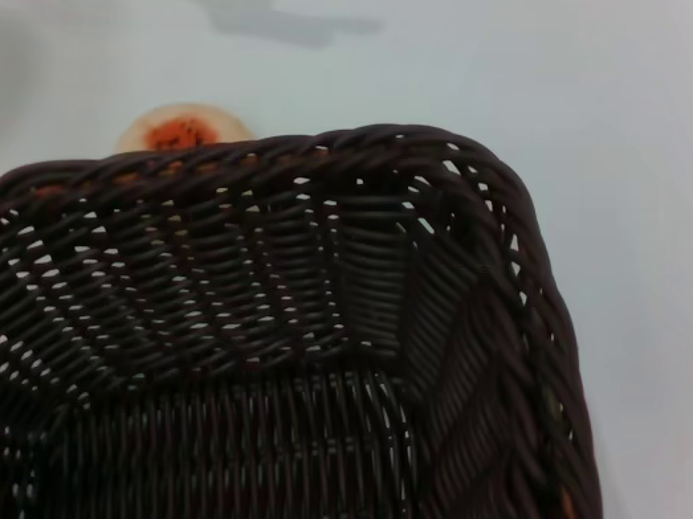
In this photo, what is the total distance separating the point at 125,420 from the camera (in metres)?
0.315

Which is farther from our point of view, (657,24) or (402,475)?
(657,24)

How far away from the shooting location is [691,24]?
431mm

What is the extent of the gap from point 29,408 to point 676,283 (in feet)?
0.894

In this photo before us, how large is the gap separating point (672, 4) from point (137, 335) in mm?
332

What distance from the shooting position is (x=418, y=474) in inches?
12.02

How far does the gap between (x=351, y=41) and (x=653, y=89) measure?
155mm

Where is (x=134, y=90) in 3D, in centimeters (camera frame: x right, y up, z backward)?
(-10.8, 8.6, -40.7)

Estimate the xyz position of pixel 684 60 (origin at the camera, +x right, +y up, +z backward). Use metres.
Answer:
(0.174, 0.103, -0.419)

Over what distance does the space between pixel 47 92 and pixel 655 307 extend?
0.308m

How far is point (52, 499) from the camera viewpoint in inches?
11.95

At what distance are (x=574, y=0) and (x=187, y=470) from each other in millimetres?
317

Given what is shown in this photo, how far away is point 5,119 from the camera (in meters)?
0.395

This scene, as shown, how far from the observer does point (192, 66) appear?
0.415 metres

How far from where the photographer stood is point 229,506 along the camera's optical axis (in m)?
0.299

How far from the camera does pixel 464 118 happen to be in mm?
397

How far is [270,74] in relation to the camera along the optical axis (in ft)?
1.351

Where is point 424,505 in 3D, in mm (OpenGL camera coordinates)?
(29, -91, -300)

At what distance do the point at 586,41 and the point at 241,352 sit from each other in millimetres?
248
